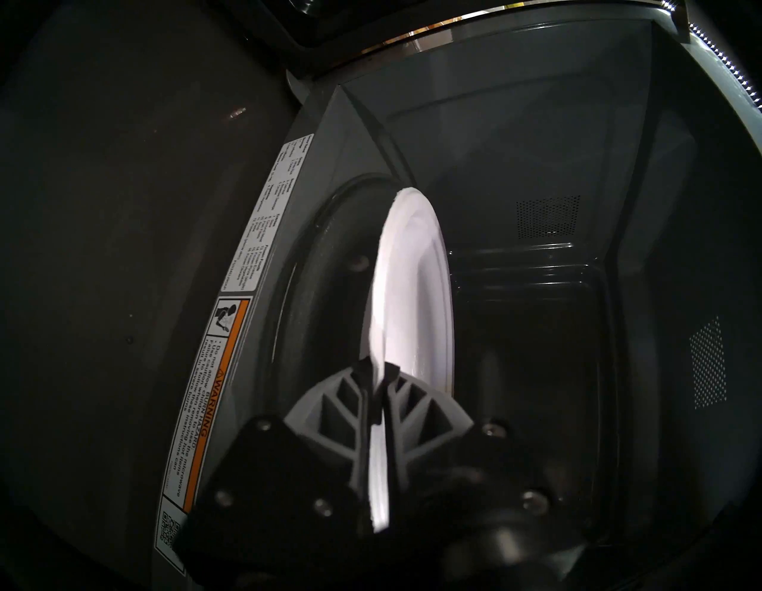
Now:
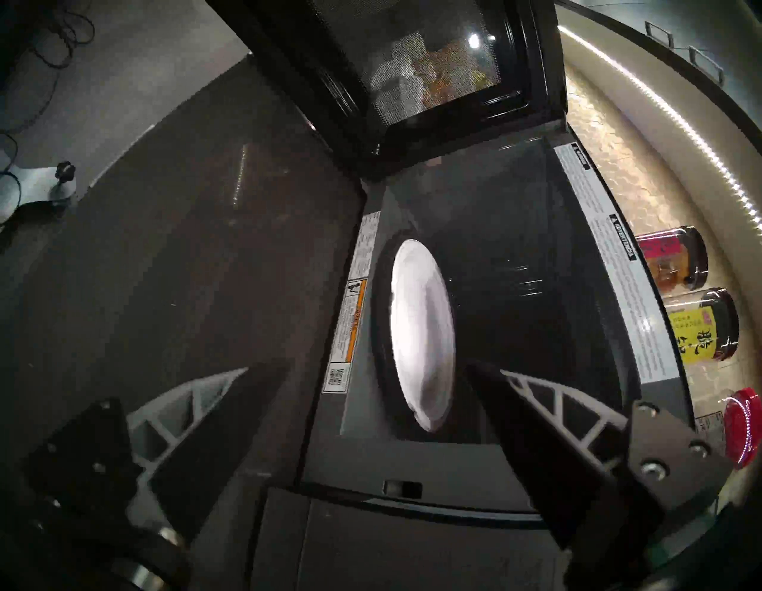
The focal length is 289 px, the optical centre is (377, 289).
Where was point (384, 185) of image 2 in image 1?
[333, 84]
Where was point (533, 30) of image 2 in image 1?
out of view
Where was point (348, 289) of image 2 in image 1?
[215, 317]
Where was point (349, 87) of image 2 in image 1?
out of view
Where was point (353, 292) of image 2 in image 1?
[220, 328]
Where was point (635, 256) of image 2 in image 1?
out of view
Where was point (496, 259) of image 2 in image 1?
[527, 231]
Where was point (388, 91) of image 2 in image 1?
out of view
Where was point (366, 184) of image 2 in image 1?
[300, 83]
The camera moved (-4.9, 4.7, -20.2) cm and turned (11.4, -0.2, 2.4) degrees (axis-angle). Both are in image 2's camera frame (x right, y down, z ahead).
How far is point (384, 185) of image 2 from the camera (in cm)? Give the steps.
Same point in image 1: (333, 84)
Lens distortion: too large to triangulate
Depth by eye ≈ 43.8 cm
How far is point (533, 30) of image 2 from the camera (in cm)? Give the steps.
Same point in image 1: out of view, so can't triangulate
Depth by eye ≈ 23.2 cm
